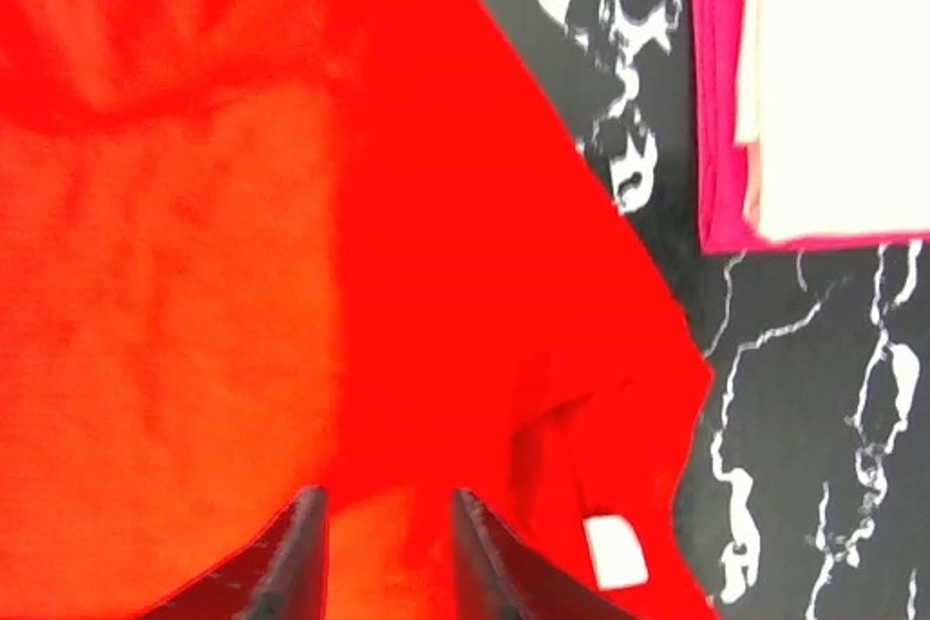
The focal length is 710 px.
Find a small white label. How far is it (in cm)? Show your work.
Position in the image: (614, 546)
Edges: (608, 515), (625, 588)
Span in the image = sqrt((625 - 608)^2 + (588 - 515)^2) = 75 px
Actual span: about 2.7 cm
Distance from the camera = focal length * actual span / span in the image = 710 * 2.7 / 75 = 25.6 cm
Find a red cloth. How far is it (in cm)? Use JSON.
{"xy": [216, 241], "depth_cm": 28.0}
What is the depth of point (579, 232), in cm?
26.2
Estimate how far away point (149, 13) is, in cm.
27.0
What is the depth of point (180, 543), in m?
0.298
